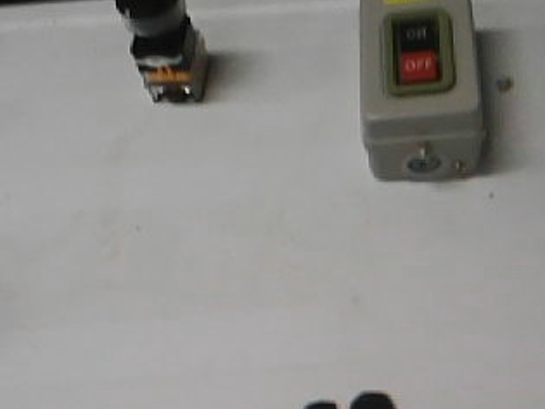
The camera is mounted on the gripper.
the depth at point <511, 295>? Report lengths in millimetres. No need to be exact.
=> 386
the depth at point <92, 47>? Report lengths in millimetres. No need to be exact.
=> 533
the depth at point <173, 312>? Report lengths in millimetres. No need to be exact.
=> 414
the depth at point <199, 104>? Report lengths in millimetres. No need to be exact.
=> 491
the depth at point <345, 368>? Report lengths in millimetres. No need to be exact.
=> 381
